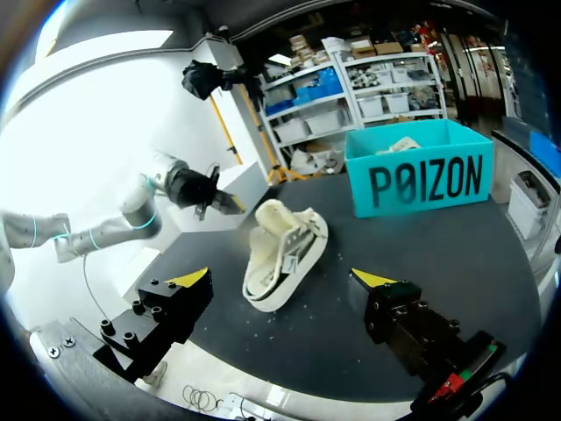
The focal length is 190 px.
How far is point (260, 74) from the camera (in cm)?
234.8
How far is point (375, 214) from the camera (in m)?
0.412
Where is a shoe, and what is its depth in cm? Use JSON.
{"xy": [285, 245], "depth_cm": 33.3}
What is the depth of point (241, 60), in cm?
218.7
